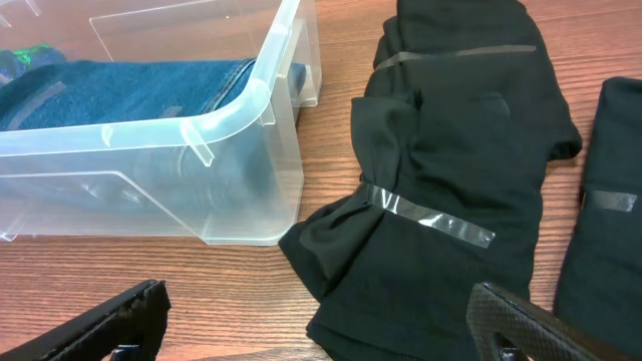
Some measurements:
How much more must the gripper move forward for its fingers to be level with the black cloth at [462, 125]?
0.156 meters

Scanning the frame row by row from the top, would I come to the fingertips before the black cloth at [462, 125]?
no

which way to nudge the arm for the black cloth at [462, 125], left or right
right

